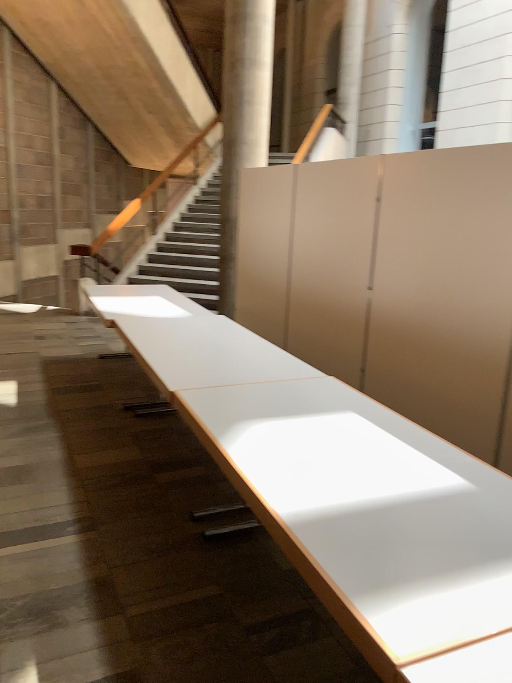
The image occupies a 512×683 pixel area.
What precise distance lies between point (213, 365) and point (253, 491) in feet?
4.36

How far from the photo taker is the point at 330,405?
249 cm

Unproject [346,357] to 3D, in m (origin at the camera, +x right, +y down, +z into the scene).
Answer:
(0.70, 0.18, 4.32)

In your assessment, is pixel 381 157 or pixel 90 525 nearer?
pixel 90 525

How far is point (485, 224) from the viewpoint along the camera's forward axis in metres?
3.00

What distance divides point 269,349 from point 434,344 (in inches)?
39.3

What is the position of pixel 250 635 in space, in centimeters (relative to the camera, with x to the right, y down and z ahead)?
(-2, 113, 214)

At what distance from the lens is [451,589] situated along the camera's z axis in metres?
1.29

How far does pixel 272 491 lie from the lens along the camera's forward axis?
174 centimetres

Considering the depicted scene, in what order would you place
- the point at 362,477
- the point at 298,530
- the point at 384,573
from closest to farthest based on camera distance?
the point at 384,573 → the point at 298,530 → the point at 362,477

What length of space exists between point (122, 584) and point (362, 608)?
1.46 metres

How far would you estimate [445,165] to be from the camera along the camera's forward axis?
3256mm

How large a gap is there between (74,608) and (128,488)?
0.95 metres

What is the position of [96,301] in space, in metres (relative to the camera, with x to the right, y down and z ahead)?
(-1.29, -0.26, 4.62)

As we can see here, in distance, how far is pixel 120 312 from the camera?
4227 mm

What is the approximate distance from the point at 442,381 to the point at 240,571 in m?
1.66

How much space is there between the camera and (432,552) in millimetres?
1434

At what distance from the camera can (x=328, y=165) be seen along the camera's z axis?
4.42 metres

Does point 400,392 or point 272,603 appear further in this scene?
point 400,392

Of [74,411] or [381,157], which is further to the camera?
[74,411]

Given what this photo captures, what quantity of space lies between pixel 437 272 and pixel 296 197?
73.6 inches

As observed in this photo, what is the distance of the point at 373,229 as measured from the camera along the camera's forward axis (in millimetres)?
3910

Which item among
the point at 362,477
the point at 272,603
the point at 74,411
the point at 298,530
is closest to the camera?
the point at 298,530
